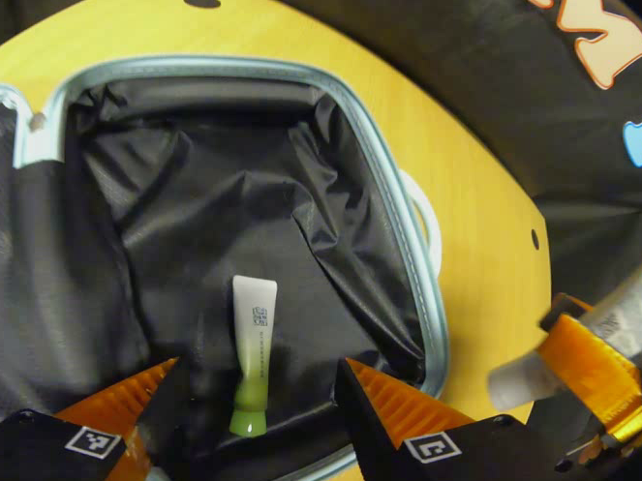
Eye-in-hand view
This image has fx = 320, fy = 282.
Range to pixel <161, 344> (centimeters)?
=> 16.7 cm
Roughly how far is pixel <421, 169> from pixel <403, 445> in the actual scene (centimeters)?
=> 38.3 cm
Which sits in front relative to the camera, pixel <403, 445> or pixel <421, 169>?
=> Pixel <403, 445>
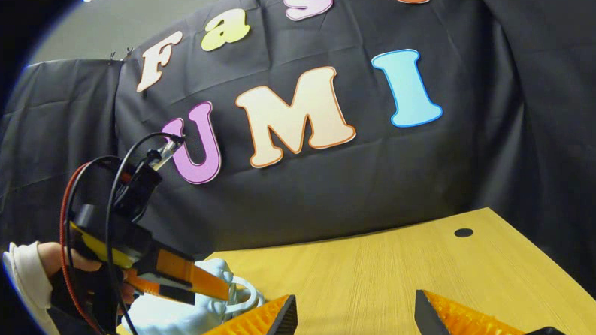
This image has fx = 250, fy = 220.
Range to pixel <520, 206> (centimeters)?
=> 57.7 cm
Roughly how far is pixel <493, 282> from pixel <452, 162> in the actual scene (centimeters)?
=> 45.8 cm
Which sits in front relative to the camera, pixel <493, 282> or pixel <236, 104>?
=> Pixel <493, 282>
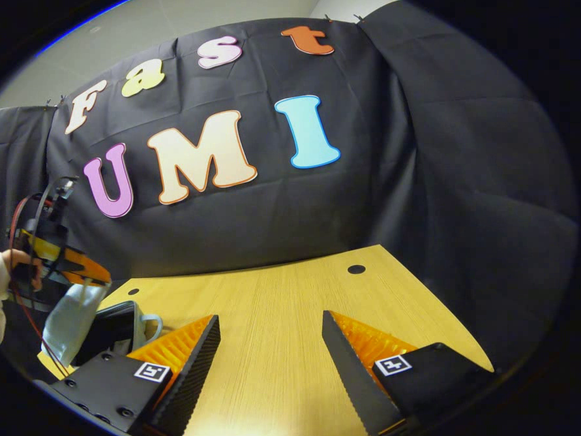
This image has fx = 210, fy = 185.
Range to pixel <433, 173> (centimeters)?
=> 64.8 cm
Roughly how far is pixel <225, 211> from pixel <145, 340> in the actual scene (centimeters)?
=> 52.9 cm
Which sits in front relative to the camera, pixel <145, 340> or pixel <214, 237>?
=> Pixel <145, 340>
